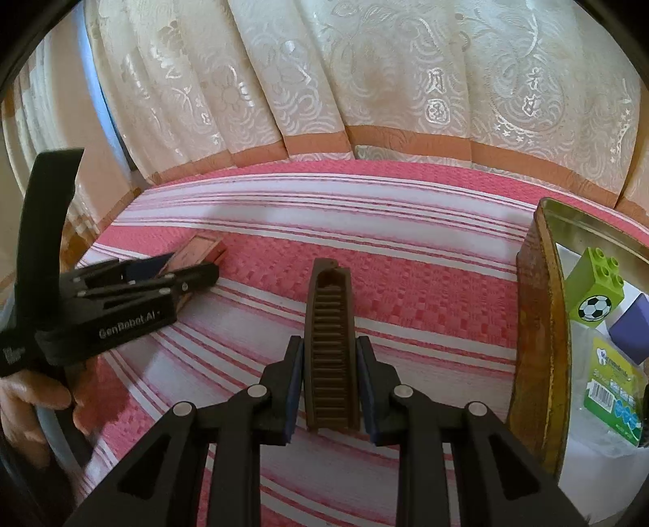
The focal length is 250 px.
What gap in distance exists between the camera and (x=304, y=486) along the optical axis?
3.43 inches

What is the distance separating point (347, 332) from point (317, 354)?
18mm

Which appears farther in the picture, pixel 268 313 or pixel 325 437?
pixel 268 313

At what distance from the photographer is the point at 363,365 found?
9.7cm

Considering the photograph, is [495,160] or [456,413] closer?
[456,413]

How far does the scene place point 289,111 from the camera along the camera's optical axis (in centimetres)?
25.5

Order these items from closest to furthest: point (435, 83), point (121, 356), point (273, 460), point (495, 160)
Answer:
point (273, 460)
point (121, 356)
point (435, 83)
point (495, 160)

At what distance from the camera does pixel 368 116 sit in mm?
261

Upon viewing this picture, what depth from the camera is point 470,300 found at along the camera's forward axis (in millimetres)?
138

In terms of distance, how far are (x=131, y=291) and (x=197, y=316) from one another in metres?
0.062

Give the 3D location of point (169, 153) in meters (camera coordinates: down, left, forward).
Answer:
(-0.236, 0.298, 0.358)

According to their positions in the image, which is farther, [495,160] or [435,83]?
[495,160]

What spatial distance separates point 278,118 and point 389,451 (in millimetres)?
348

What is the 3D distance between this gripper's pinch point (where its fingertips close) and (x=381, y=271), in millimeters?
66

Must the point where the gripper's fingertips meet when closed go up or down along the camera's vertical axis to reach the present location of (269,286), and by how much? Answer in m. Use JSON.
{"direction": "up", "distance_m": 0.031}

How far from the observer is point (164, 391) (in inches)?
5.05

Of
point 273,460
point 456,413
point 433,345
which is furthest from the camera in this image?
point 433,345

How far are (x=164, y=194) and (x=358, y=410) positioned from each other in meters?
0.462

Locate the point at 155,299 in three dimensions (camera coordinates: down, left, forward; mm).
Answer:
(10, 87, 104)

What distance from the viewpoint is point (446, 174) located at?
0.786 feet

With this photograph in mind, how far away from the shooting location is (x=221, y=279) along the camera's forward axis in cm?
18.7

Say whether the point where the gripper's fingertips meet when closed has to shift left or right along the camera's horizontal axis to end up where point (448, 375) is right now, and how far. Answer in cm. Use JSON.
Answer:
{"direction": "right", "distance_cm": 6.2}

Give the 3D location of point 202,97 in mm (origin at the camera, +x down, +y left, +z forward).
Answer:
(-269, 185, 262)

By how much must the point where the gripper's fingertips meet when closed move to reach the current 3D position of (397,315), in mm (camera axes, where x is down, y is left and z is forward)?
(-15, -40, 13)

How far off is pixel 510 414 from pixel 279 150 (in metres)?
0.371

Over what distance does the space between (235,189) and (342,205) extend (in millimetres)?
161

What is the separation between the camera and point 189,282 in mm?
149
